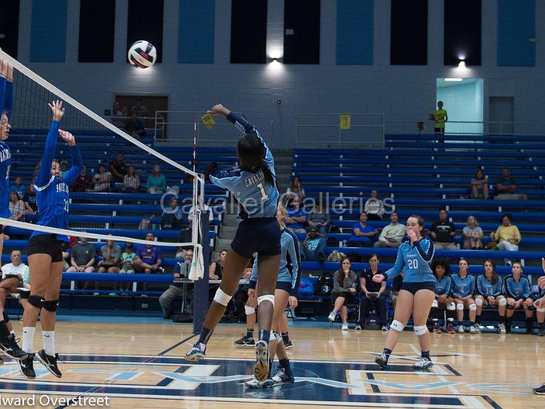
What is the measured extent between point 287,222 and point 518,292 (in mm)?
5278

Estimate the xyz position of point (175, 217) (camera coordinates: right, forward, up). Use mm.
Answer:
(-2362, 14539, -314)

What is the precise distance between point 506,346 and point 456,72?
12.8m

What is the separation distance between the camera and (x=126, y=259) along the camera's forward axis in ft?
44.3

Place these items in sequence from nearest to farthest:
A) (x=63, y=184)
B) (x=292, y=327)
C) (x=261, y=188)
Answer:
(x=261, y=188), (x=63, y=184), (x=292, y=327)

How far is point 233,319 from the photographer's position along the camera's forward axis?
40.9 ft

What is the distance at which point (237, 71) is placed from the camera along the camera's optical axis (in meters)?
20.8

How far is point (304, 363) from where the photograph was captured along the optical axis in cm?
723

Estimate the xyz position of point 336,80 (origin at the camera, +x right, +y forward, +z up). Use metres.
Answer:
(2.20, 20.62, 4.30)

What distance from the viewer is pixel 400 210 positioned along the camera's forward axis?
16.3 m

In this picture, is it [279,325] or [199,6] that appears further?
[199,6]

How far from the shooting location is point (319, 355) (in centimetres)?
802

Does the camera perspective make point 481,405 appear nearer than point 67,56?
Yes

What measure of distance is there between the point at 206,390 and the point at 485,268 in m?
8.55

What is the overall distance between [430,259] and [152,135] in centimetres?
1501

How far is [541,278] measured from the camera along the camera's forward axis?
4920 millimetres

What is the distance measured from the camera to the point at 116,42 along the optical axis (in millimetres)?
21085

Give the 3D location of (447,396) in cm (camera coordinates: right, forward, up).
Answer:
(161, 546, -176)

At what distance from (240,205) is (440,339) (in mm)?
7275

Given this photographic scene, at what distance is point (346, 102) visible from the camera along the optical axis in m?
20.5

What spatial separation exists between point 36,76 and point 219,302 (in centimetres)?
250

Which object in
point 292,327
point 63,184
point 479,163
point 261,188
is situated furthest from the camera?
point 479,163

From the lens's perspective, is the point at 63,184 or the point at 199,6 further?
the point at 199,6
